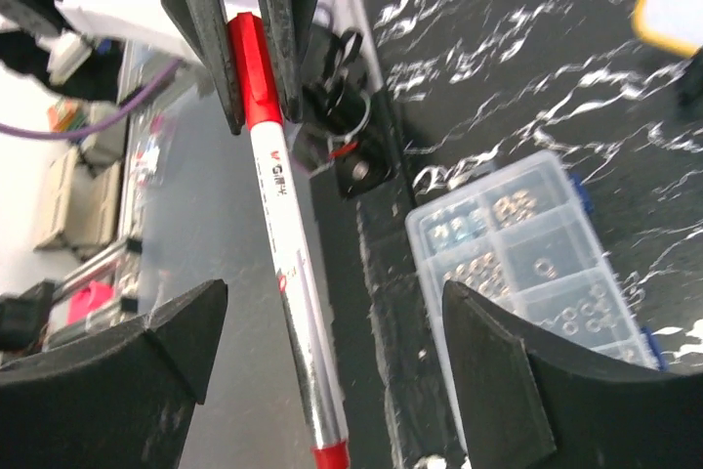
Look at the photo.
Q1. distance left right from fingers to the whiteboard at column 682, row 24? No need to be exact. Tell me briefly.
A1. For the whiteboard: 250 mm to the right.

Q2. Along the tool's pointing axis, how far past the tip is the whiteboard? No need to be exact. Tell me briefly.
A2. Roughly 229 mm ahead of the tips.

